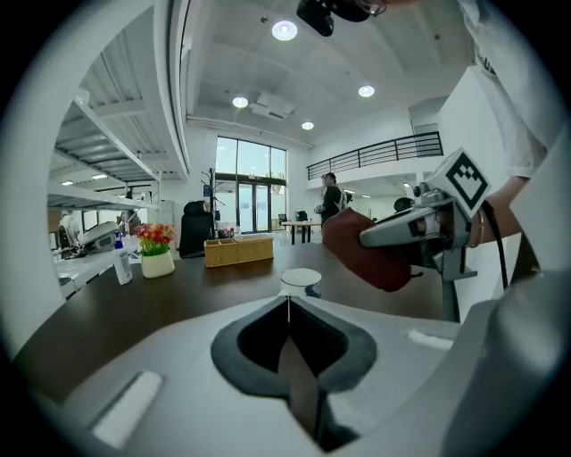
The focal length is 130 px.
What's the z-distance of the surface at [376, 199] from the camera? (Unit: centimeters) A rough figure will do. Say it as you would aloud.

Four hundred seventy-seven centimetres

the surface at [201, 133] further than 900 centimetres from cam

Nope

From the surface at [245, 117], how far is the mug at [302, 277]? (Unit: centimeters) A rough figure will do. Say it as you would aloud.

Six hundred thirty-four centimetres

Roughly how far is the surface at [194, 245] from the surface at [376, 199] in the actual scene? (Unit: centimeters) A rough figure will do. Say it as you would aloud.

Five hundred ninety-four centimetres

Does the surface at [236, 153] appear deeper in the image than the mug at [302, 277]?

Yep

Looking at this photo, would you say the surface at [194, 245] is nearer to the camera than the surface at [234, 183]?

Yep

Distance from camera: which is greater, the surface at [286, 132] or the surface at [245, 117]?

The surface at [286, 132]

